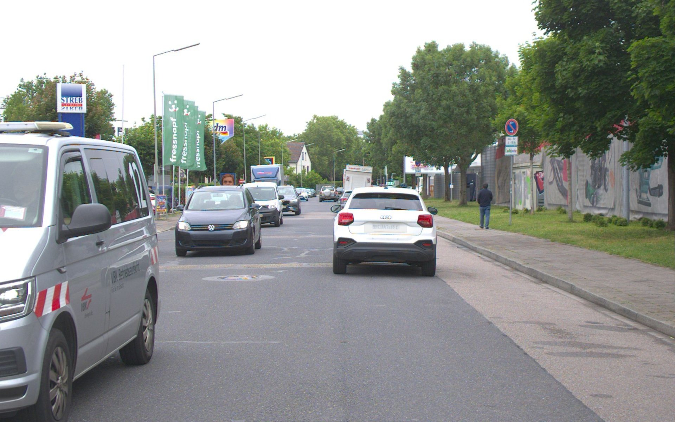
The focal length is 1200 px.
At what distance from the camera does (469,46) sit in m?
74.9

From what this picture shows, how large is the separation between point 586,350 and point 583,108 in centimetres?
2243

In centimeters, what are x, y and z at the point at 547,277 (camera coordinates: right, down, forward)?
(384, 128, 2179)

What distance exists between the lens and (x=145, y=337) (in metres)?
10.0

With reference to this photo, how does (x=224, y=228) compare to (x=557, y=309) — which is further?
(x=224, y=228)

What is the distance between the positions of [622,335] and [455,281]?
6.85 meters

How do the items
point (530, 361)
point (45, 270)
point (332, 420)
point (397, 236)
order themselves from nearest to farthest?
point (45, 270)
point (332, 420)
point (530, 361)
point (397, 236)

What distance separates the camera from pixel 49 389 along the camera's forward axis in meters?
7.10

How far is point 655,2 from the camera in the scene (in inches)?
1139

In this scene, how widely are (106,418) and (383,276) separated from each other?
12316 millimetres

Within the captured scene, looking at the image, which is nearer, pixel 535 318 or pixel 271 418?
pixel 271 418

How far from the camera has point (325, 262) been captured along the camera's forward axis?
24.0m

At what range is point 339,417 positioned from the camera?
319 inches

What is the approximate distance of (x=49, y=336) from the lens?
23.2ft

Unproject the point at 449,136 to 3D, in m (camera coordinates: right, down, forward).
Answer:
(7.00, -4.28, 74.10)

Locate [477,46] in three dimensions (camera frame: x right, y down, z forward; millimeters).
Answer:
(8898, -9998, 75539)

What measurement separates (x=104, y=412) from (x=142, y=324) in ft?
4.63

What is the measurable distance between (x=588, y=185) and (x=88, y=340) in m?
48.6

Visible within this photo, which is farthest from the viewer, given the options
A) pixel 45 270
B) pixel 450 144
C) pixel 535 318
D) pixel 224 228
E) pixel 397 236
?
pixel 450 144

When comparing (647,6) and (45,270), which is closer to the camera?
(45,270)

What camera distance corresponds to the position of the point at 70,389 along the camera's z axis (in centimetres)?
732

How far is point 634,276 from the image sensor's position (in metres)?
20.2

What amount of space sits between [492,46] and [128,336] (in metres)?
70.4
